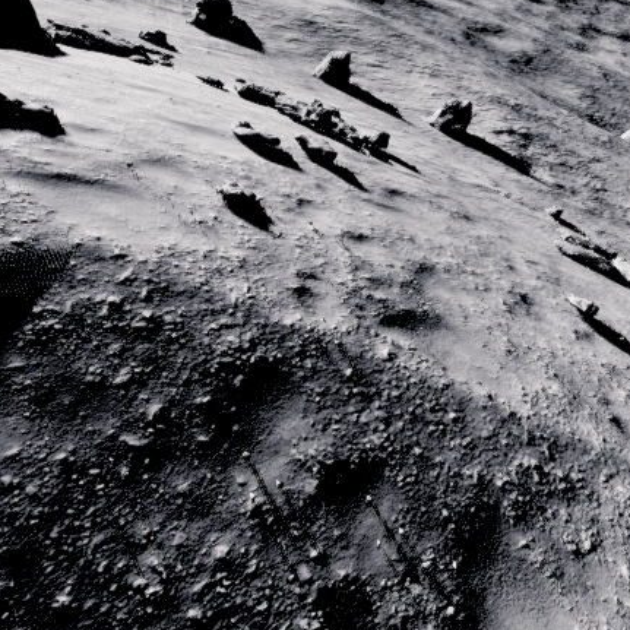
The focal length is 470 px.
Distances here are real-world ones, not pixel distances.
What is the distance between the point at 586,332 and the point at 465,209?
18.5 ft

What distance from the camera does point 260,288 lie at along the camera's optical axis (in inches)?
184

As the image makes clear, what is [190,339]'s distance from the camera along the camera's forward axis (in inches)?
153

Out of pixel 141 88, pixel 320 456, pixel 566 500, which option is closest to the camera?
pixel 320 456

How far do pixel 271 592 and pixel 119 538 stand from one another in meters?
1.00

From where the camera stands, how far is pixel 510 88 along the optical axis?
5386cm

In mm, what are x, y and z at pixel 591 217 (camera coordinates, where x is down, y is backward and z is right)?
(-5562, -26469, 15429)

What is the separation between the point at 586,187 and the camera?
108 feet

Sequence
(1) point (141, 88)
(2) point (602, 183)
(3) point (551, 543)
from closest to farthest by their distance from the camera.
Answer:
(3) point (551, 543)
(1) point (141, 88)
(2) point (602, 183)

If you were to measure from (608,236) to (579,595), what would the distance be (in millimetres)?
24648

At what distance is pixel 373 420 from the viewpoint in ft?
13.6

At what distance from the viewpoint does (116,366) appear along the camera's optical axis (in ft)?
11.4

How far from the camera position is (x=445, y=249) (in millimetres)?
8424

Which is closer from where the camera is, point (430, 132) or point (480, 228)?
point (480, 228)

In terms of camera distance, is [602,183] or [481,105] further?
[481,105]

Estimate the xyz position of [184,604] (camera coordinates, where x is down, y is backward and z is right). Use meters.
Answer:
(1.69, -2.79, -0.77)

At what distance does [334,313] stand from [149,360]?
1993 millimetres

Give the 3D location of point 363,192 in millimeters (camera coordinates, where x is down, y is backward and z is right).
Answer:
(-2529, -9476, 972)

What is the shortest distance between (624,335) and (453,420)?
5981mm

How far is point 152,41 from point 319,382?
27.4 meters

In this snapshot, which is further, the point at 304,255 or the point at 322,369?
the point at 304,255

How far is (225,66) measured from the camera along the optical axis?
2477 centimetres

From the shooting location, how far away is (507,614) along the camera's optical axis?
3.49 meters
